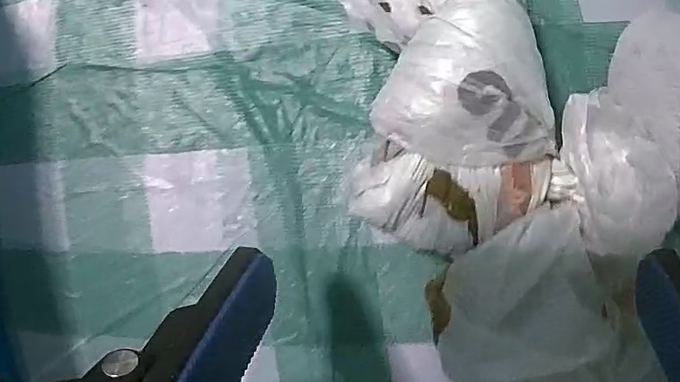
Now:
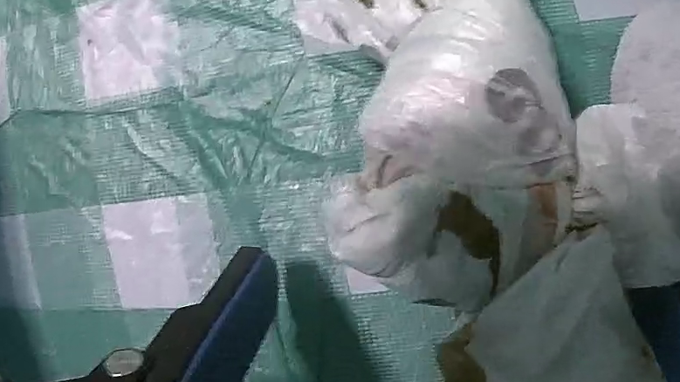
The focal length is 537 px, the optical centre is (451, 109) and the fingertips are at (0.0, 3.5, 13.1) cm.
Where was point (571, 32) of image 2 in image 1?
[575, 31]
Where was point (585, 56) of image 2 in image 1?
[585, 52]
